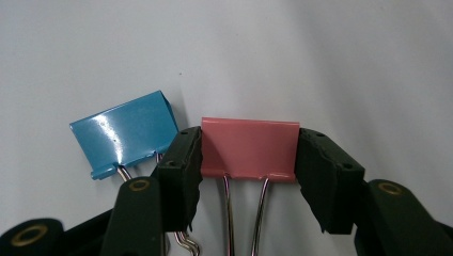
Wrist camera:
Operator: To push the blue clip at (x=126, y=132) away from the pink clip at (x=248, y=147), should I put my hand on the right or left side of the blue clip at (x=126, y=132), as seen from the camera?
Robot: right
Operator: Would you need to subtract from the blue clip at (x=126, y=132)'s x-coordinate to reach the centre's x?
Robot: no
